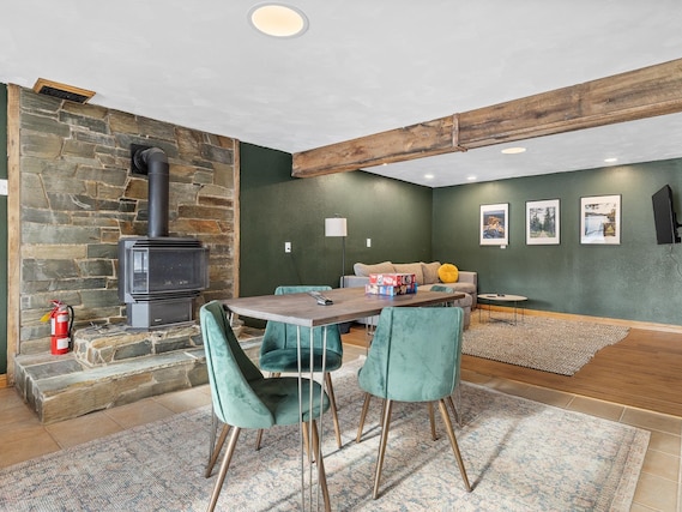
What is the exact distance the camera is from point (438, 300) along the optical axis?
2346mm

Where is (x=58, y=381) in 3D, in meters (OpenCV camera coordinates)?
(-1.91, 0.85, 2.72)

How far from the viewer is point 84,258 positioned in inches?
139

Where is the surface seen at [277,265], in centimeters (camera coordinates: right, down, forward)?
(-81, 12, 513)

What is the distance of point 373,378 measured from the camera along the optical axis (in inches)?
75.3

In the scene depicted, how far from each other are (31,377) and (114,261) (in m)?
1.19

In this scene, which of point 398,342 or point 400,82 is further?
point 400,82

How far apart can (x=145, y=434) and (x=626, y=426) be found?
3.00m

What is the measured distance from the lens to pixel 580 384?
11.0 ft

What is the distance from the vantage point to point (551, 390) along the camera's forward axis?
320cm

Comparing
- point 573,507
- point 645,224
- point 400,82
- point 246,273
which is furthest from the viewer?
point 645,224

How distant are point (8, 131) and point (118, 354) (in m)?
1.95

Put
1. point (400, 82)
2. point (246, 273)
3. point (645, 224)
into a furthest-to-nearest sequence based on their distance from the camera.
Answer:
point (645, 224), point (246, 273), point (400, 82)

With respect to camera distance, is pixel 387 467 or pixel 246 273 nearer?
pixel 387 467

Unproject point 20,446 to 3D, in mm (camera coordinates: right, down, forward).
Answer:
(-1809, 1078, 2285)

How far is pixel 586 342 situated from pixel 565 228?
2.38m

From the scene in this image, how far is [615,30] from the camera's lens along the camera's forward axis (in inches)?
88.8

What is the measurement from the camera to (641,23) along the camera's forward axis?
7.16ft

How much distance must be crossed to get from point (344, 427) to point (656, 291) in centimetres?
551

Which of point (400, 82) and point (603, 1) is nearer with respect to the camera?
point (603, 1)

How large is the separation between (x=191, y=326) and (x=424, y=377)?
2463mm

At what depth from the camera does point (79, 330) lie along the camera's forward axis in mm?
3389

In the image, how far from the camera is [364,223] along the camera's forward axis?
21.5 feet
